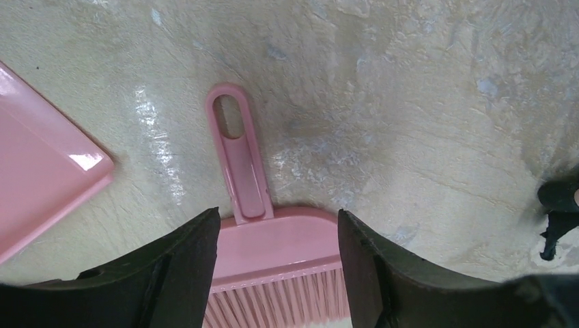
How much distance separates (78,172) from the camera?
0.15m

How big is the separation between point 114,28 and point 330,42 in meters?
0.10

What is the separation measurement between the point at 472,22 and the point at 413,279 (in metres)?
0.14

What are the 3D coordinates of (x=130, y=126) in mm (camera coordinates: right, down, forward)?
(-82, -20, 146)

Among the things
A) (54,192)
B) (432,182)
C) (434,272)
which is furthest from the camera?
(432,182)

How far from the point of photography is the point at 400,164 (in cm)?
17.7

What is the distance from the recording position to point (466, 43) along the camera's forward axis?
14.7 cm

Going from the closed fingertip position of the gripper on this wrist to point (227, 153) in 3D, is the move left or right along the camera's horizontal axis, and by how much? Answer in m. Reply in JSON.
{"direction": "left", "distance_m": 0.028}

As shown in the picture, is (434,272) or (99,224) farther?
(99,224)

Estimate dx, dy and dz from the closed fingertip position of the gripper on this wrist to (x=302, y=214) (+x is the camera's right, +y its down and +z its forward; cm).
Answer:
(1.3, 0.6, 3.3)

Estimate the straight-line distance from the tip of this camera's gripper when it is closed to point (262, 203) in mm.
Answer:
30

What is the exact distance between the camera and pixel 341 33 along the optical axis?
0.14 m

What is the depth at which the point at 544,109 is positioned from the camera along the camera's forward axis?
0.17 m

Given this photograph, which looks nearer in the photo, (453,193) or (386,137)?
(386,137)

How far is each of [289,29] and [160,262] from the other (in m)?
0.11

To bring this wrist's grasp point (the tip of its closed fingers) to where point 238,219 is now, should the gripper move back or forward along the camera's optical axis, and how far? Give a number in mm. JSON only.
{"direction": "forward", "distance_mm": 27}

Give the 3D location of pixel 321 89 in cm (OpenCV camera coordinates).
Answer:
(1.4, -3.9, 14.9)

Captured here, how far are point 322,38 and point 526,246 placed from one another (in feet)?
0.75

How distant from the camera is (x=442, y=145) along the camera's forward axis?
0.17 metres

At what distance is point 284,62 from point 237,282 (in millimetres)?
144

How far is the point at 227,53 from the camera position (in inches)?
5.32

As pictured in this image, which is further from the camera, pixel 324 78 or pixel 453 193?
pixel 453 193

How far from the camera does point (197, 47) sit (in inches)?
5.21

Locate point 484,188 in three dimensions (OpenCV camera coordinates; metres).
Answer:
(0.128, 0.014, 0.195)

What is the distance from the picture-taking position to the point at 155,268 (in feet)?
0.25

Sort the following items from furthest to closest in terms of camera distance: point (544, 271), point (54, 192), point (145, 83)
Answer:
1. point (544, 271)
2. point (54, 192)
3. point (145, 83)

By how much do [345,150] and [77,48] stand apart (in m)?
0.14
